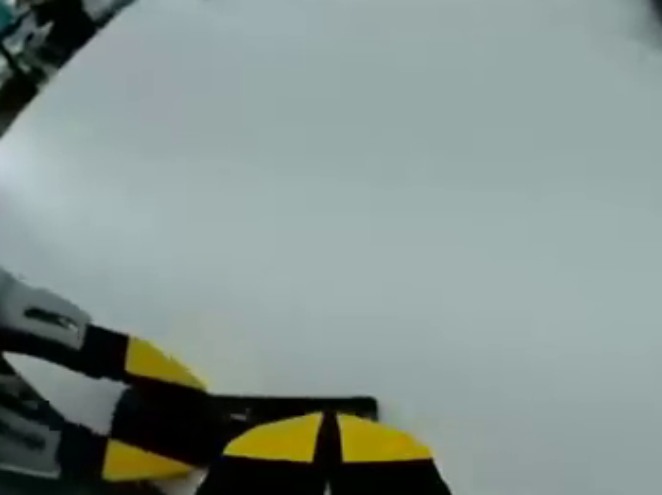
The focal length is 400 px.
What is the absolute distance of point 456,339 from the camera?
18.6cm

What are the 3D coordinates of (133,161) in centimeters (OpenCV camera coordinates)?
(-19.5, -8.3, 35.5)

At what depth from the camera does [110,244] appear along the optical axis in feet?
0.97

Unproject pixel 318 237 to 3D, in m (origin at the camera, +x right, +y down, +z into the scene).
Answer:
(-0.007, -0.006, 0.244)

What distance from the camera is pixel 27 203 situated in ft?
1.29

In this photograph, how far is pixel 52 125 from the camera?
1.668ft

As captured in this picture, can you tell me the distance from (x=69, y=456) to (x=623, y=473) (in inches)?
9.78

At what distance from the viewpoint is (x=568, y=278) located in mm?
183

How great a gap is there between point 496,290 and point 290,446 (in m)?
0.15

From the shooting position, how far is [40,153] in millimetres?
463

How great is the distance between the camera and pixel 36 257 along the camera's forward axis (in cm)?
32.4

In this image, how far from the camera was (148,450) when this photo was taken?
0.17 m

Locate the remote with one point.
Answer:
[303,407]

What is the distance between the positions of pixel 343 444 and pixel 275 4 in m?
0.55

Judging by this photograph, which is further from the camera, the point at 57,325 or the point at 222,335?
the point at 222,335

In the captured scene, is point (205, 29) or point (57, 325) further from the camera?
point (205, 29)

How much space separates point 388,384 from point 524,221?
117 millimetres

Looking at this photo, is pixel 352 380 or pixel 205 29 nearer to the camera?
pixel 352 380
